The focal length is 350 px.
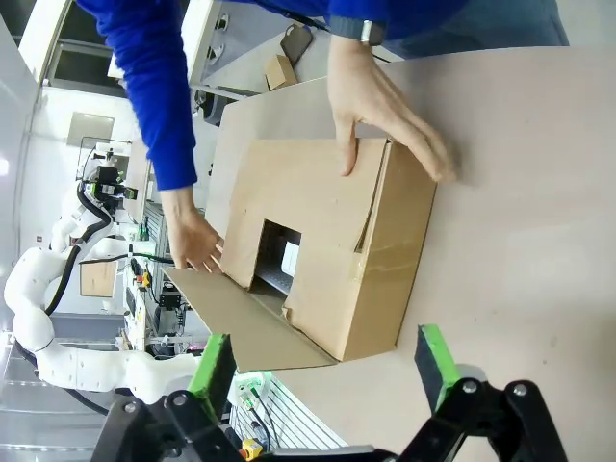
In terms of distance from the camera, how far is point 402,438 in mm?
412

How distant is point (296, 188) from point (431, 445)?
0.406 m

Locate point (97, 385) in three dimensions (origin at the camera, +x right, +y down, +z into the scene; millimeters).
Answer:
(-538, 369, 720)

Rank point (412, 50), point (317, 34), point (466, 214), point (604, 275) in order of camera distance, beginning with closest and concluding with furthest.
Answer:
1. point (604, 275)
2. point (466, 214)
3. point (412, 50)
4. point (317, 34)

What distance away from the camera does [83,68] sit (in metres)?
4.478

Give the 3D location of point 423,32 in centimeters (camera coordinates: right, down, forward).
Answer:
(18.5, -33.6, 47.2)

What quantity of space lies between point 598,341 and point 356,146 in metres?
0.323

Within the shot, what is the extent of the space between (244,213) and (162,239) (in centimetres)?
170.3

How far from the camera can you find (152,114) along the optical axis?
483 mm

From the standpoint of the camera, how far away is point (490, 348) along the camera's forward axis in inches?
13.14

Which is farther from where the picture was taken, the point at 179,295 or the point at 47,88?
the point at 47,88

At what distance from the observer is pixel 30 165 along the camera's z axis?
4255mm

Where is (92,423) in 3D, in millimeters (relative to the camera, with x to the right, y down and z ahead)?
(-2118, 1787, 2616)

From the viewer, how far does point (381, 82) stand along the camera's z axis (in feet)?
1.091

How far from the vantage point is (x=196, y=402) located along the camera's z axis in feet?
0.318

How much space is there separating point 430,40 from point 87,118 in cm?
600.8

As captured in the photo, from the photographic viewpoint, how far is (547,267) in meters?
0.291

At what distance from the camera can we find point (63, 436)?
2253 millimetres

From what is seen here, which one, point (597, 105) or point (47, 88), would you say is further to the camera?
point (47, 88)

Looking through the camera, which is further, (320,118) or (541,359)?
(320,118)

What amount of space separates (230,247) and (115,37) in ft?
1.361

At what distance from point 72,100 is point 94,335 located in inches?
148.99

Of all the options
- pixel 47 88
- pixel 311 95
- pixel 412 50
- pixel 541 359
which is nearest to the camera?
pixel 541 359
